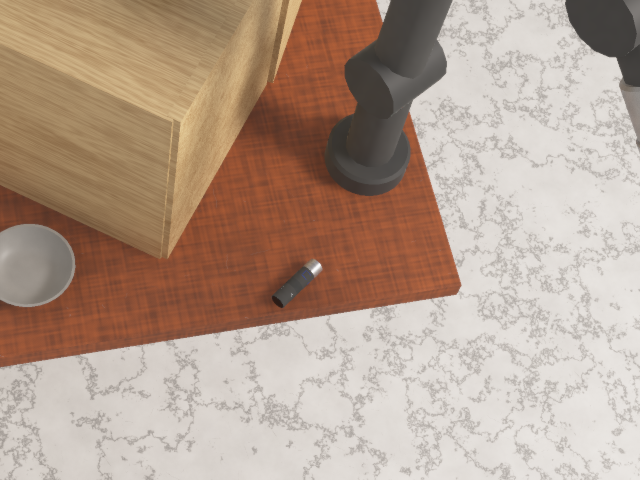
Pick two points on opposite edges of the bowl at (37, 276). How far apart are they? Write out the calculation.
Actual size ≈ 9.1 cm
Edges: (37, 225), (37, 305)
Apparent size = 305 − 225 = 80 px
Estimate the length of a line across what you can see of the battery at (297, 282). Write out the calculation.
Actual size ≈ 6.8 cm
Edges: (275, 303), (318, 263)
Apparent size = √((318 − 275)² + (303 − 263)²) = 59 px
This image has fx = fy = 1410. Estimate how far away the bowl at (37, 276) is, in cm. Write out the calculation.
Depth = focal length × actual size ÷ apparent size = 1410 × 9.1 ÷ 80 = 160.4 cm
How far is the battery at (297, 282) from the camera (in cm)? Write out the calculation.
Depth = focal length × actual size ÷ apparent size = 1410 × 6.8 ÷ 59 = 162.5 cm
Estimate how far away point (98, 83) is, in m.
1.308
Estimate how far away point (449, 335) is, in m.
2.472
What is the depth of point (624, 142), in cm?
271.2
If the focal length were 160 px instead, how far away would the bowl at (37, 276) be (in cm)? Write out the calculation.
Depth = focal length × actual size ÷ apparent size = 160 × 9.1 ÷ 80 = 18.2 cm
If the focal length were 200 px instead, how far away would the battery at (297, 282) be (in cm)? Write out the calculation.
Depth = focal length × actual size ÷ apparent size = 200 × 6.8 ÷ 59 = 23.1 cm
